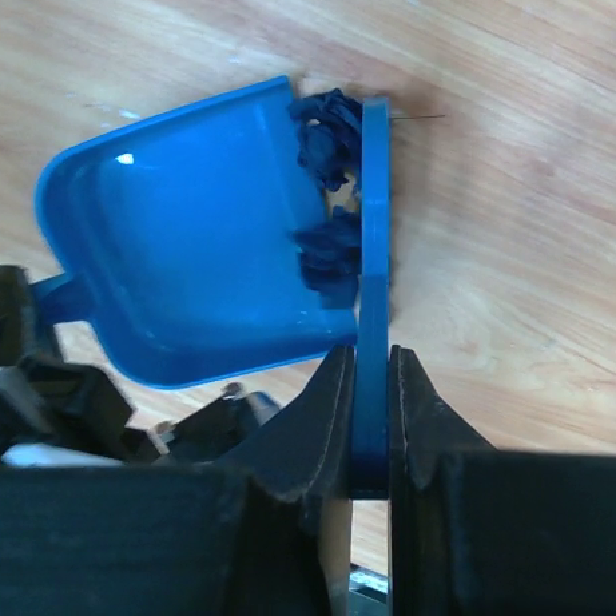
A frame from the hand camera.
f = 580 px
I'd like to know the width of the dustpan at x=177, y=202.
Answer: about 0.126 metres
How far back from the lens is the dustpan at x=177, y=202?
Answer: about 0.253 metres
